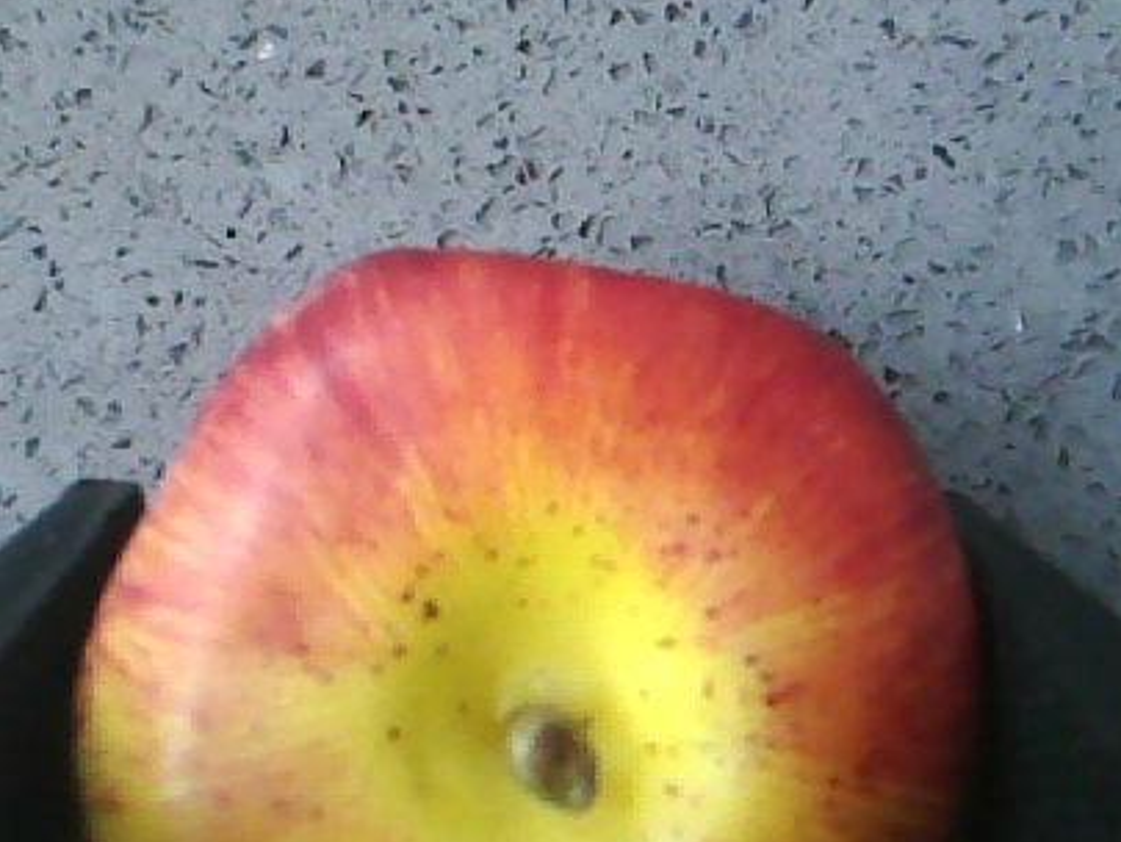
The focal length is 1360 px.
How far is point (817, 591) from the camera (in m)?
0.091
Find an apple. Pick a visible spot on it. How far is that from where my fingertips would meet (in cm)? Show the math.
Where the fingertips would meet: at (526, 586), depth ≈ 12.0 cm
Apple: at (538, 619), depth ≈ 8.9 cm
Forward = object depth - fingertip depth = 8.9 - 12.0 = -3.1 cm
Right of the fingertips ≈ 0.1 cm
Down from the fingertips ≈ -0.6 cm
Straight-line distance = √(forward² + right² + down²) = √((-3.1)² + 0.1² + (-0.6)²) = 3.2 cm
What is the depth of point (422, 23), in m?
0.168
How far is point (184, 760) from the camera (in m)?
0.087
